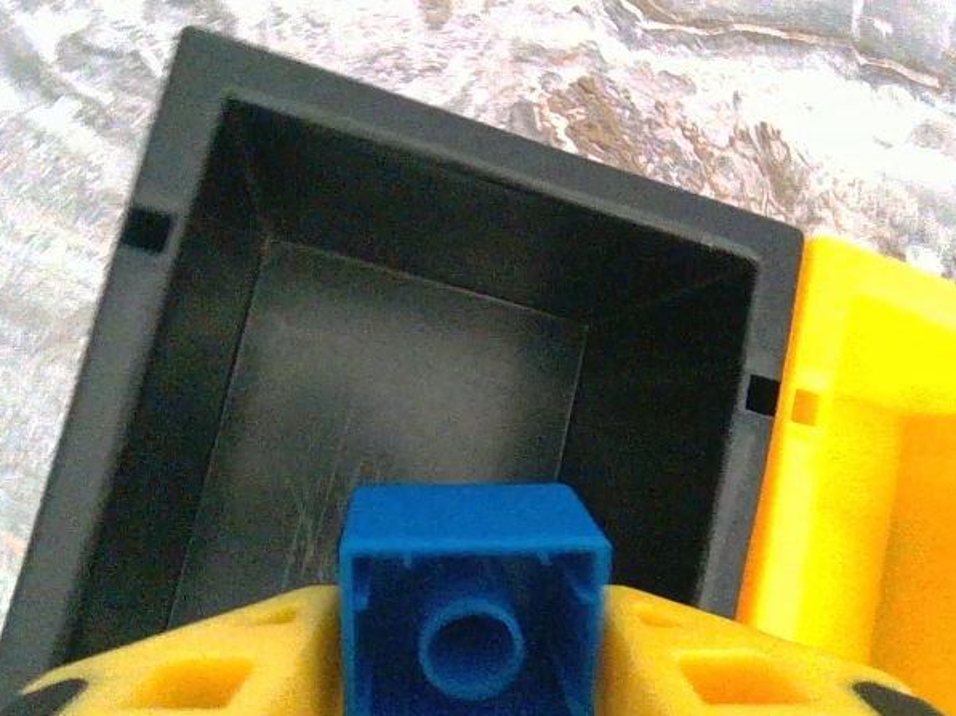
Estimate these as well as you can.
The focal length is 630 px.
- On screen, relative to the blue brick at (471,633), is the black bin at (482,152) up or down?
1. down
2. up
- 2
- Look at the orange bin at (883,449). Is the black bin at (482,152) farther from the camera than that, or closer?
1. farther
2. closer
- 2
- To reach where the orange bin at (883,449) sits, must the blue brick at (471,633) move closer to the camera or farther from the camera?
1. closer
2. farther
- 2
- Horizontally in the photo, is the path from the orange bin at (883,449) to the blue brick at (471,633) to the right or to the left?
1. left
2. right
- 1
